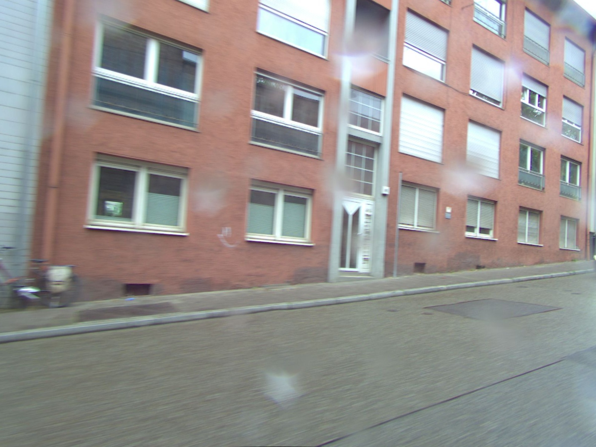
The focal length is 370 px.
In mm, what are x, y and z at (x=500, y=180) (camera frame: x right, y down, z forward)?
(8186, -1680, 15278)

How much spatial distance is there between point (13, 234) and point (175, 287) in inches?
124

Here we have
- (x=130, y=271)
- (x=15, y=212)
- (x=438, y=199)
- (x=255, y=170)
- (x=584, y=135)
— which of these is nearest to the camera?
(x=15, y=212)

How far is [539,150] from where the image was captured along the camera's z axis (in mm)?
17221

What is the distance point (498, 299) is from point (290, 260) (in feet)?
15.9

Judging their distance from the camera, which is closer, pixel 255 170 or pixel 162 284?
pixel 162 284

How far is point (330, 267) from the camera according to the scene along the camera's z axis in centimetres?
1035

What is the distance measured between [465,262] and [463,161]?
3582mm

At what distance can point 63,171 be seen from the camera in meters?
6.92

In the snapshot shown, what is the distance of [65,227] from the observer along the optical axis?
6.94 m

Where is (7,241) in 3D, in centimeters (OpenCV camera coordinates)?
(-530, 32, 645)

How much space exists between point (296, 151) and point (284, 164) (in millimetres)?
646

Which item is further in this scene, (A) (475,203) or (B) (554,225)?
(B) (554,225)

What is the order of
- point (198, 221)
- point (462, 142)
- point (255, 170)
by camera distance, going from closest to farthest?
point (198, 221), point (255, 170), point (462, 142)

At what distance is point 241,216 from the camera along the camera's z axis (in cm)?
897

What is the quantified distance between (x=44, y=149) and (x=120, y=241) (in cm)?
216

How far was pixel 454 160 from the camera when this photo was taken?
13.6 metres

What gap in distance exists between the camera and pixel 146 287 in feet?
25.8

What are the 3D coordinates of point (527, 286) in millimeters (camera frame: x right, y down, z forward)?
(6153, 1623, 10147)

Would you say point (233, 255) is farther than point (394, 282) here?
No

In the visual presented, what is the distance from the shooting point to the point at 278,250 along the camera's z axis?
956cm

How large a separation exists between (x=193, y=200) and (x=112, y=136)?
2.10m

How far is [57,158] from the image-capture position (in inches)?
269
